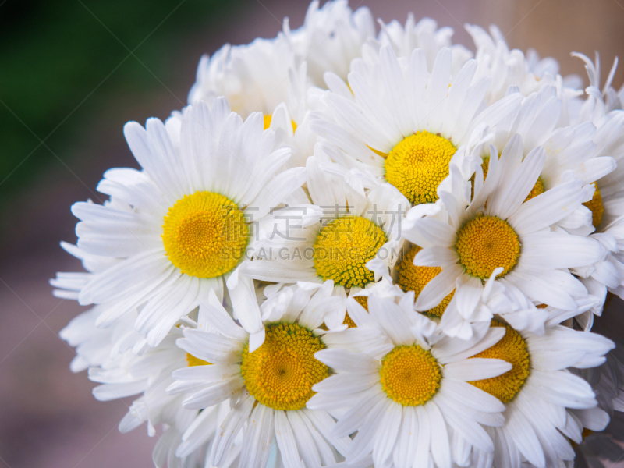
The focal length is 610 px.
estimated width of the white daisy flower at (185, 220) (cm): 6
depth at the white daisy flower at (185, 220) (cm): 14
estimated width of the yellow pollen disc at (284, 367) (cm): 2
